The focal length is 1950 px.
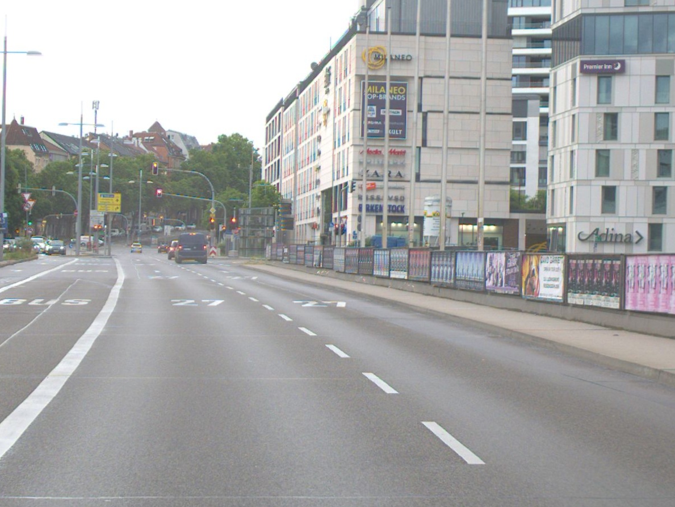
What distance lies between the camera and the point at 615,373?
72.8 feet

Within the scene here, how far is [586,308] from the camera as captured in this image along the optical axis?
35467 mm

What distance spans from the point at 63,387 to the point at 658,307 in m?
13.4

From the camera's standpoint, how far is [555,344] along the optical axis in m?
28.5

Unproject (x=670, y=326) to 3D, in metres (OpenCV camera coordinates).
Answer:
(5.05, 1.10, 29.74)

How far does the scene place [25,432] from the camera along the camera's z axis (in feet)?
49.2

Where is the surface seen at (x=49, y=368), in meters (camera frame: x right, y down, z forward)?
(-3.25, 1.29, 21.90)

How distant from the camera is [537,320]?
109 ft

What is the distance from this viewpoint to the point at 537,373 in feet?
72.1

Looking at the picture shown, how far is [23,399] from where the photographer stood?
17.7 metres

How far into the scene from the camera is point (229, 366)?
22.4m

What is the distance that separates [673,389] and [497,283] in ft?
76.9

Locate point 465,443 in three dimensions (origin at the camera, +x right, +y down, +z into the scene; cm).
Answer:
(96, 141, 1459)

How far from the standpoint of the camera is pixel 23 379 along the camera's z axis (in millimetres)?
20022
